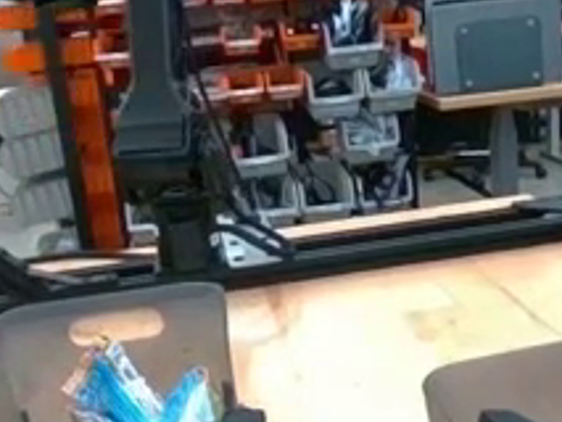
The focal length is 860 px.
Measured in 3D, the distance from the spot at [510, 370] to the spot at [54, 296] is 19 in.
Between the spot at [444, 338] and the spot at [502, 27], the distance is 75 in.
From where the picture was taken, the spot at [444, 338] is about 24 in away.
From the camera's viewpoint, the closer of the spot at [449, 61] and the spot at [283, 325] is the spot at [283, 325].
